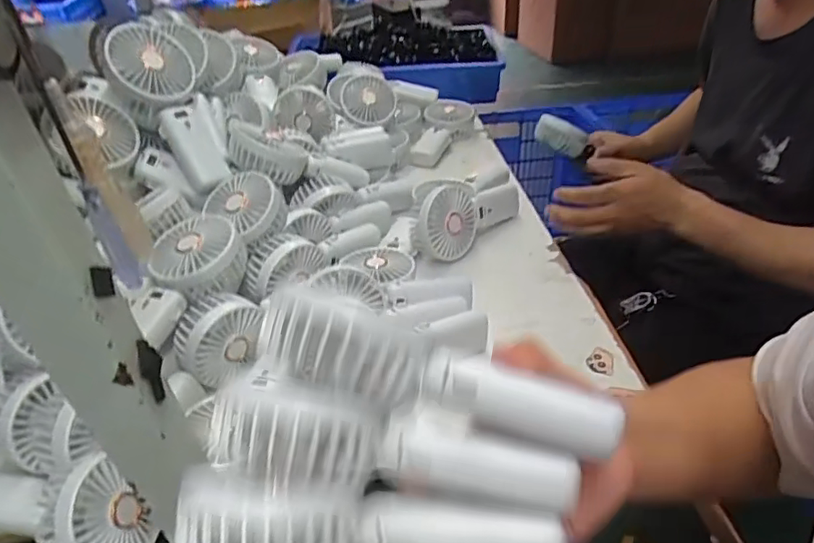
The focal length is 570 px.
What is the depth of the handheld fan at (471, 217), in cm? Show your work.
Edge pixels: (416, 215), (517, 215)
Real size ≈ 13.0 cm
Apparent size = 517 - 416 = 101 px
Depth = focal length · real size / apparent size = 570 · 13.0 / 101 = 73.4 cm
